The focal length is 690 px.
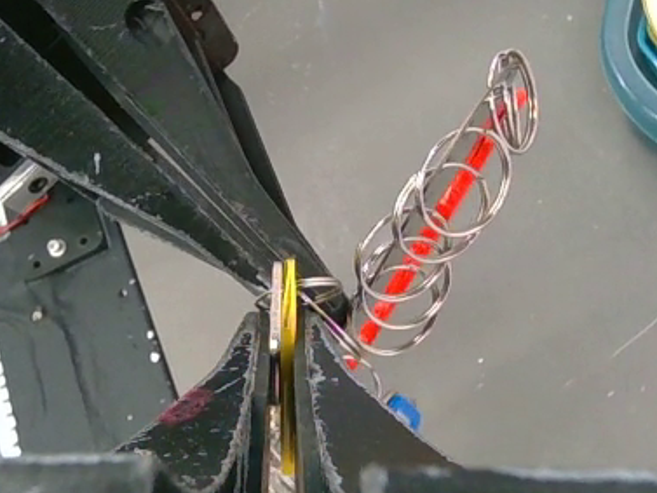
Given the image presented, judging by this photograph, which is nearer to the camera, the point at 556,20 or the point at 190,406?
the point at 190,406

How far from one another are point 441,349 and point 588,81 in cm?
22.3

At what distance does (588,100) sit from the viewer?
489mm

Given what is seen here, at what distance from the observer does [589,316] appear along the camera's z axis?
43.7 centimetres

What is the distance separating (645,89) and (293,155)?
24.2 cm

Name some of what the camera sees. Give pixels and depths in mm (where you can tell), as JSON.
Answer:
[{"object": "red clip", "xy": [431, 237]}, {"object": "teal tray", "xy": [629, 72], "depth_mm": 401}, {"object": "yellow-headed key", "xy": [290, 305], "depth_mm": 131}]

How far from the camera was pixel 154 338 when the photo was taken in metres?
0.481

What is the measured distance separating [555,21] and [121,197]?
462 millimetres

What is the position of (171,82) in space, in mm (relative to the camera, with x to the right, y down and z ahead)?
(-31, -33, 135)

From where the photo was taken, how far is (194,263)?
0.499 metres

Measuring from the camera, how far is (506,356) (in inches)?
17.21

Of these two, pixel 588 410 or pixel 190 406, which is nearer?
pixel 190 406

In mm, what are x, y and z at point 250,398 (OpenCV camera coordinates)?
(-11, 21, 96)

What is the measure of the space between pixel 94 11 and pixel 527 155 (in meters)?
0.403

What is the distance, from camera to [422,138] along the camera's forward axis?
501 mm

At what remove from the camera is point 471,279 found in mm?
458

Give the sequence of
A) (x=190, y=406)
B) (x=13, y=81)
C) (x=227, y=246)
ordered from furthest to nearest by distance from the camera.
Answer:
(x=227, y=246) → (x=13, y=81) → (x=190, y=406)

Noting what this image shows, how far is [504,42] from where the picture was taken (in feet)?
1.699
